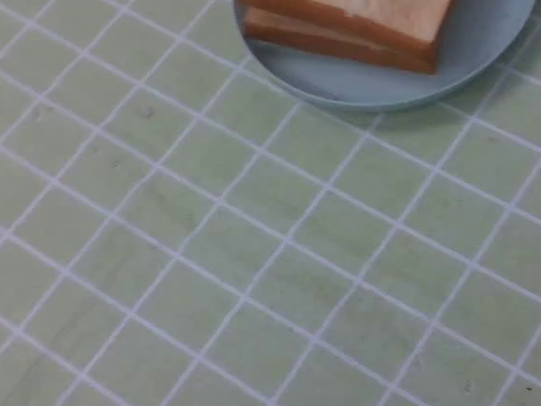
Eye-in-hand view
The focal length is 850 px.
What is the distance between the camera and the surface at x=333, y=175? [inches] 19.2
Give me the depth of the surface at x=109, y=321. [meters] 0.473
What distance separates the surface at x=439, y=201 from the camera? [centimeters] 46.5
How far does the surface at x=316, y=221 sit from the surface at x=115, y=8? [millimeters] 215
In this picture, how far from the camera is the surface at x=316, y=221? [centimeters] 47.5
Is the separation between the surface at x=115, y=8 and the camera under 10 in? nope
